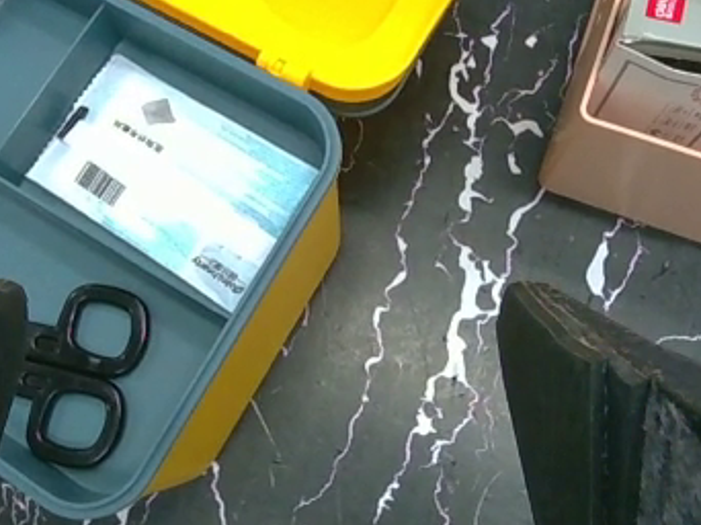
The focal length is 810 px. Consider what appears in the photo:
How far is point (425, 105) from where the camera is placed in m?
0.407

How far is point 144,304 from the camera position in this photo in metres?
0.283

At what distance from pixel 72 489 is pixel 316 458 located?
0.443 feet

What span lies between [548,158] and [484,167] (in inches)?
1.32

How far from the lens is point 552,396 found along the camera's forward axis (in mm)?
124

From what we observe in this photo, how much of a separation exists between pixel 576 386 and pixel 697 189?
0.251 metres

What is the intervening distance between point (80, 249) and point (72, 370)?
0.043m

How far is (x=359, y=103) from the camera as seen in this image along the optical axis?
301mm

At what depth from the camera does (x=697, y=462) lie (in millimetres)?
83

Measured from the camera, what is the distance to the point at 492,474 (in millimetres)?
369

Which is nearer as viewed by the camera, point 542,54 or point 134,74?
point 134,74

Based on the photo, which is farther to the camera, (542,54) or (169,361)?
(542,54)

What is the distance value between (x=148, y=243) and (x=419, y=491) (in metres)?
0.172

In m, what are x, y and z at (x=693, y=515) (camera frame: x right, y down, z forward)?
(0.034, 0.025, 0.084)

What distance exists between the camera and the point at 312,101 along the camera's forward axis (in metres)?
0.274

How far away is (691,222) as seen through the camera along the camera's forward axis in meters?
0.369

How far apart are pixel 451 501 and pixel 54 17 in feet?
0.867

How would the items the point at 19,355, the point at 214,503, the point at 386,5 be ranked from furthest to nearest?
1. the point at 214,503
2. the point at 386,5
3. the point at 19,355

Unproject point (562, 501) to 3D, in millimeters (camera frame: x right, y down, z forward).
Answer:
(30, 34, 120)

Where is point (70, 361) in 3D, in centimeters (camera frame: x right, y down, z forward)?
(-9.7, 3.4, 27.7)

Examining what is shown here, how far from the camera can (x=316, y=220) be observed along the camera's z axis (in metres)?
0.277

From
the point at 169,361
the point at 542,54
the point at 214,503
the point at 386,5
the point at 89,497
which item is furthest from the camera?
the point at 542,54

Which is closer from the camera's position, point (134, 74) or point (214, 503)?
point (134, 74)
